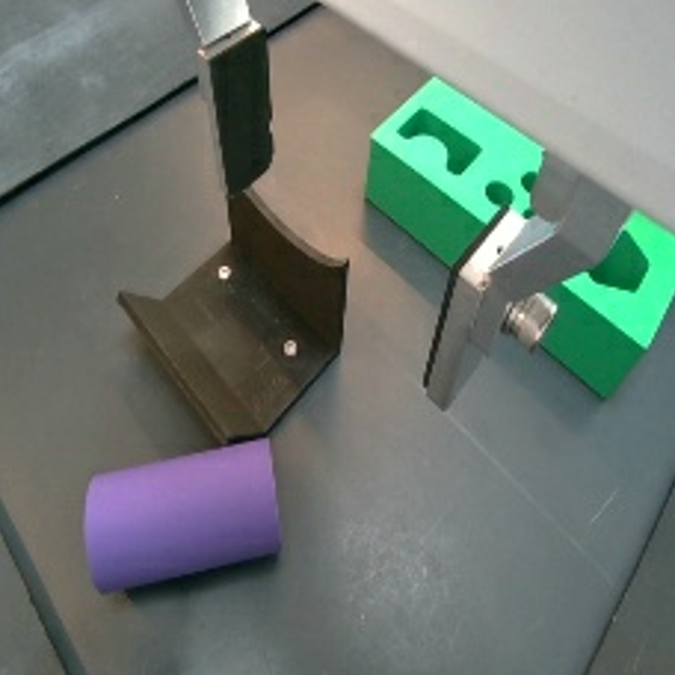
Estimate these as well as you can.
Q1. So how far is the point at (279, 599) from the fixture at pixel (241, 327)?
A1. 5.8 in

Q2. Guess how far the point at (282, 629) is from the lens.
A2. 10.2 in

Q3. What's the distance from my viewpoint to the fixture at pixel (241, 327)?
A3. 13.5 in

Q4. I'd like the distance from the camera to the point at (407, 270).
A4. 15.2 in

Q5. What's the depth of the point at (31, 63) in this frame?
A5. 15.8 in

Q6. what is distance between the point at (31, 63) and the point at (37, 173)
A6. 2.9 in

